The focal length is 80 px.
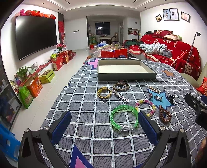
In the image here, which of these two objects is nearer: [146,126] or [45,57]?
[146,126]

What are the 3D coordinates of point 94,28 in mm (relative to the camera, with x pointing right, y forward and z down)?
(-734, 4539, -4324)

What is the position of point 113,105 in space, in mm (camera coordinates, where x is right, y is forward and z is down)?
(27, 232, 49)

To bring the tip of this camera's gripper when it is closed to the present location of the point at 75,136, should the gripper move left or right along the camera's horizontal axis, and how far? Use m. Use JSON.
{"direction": "left", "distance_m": 0.067}

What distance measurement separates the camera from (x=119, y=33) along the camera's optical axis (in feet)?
15.748

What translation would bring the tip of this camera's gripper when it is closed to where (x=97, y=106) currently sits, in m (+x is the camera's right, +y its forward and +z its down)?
(-0.020, 0.097, 0.019)

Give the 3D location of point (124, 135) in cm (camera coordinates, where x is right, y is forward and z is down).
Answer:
(4.5, 15.5, 10.6)

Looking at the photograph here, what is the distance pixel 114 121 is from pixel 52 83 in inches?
64.48

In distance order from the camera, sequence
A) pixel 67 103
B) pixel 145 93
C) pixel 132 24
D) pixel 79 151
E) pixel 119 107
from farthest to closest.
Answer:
pixel 132 24 > pixel 145 93 > pixel 67 103 > pixel 119 107 > pixel 79 151

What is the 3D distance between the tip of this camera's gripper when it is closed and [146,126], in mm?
74

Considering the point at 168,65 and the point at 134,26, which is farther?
the point at 134,26

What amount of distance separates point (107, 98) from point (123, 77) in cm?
13.5

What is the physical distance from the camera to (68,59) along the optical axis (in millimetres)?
2509

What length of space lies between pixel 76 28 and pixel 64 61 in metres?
2.980

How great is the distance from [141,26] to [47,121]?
4352 mm

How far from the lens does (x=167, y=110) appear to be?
18.0 centimetres

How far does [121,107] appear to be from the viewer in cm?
21.3

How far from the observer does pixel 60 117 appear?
8.1 centimetres

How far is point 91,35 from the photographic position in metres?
4.811

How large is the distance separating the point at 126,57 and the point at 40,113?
1470mm

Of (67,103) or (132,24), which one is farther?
(132,24)

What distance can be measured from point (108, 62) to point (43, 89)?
1453mm

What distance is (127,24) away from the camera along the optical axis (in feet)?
11.351

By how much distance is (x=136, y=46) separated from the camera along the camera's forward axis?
216.1 cm

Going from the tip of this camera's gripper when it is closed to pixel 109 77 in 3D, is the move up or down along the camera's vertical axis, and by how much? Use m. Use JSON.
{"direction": "up", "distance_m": 0.080}

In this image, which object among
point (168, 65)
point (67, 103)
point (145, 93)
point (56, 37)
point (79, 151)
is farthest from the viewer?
point (56, 37)

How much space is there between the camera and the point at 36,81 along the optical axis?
3.537ft
